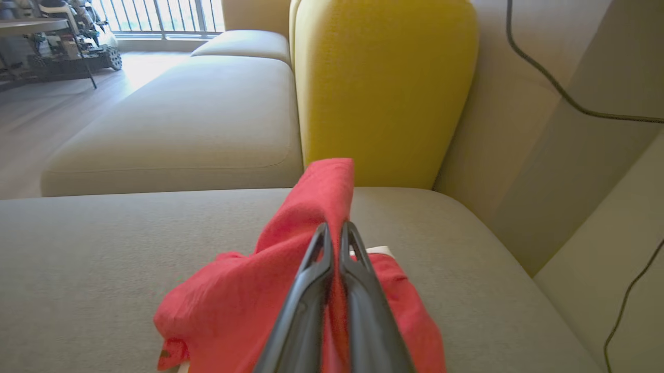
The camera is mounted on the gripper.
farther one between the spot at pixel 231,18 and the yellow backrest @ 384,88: the spot at pixel 231,18
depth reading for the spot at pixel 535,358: 9.7 in
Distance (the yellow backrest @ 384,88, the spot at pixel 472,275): 13.3 in
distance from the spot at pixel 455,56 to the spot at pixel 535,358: 17.3 in
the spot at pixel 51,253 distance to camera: 11.2 in
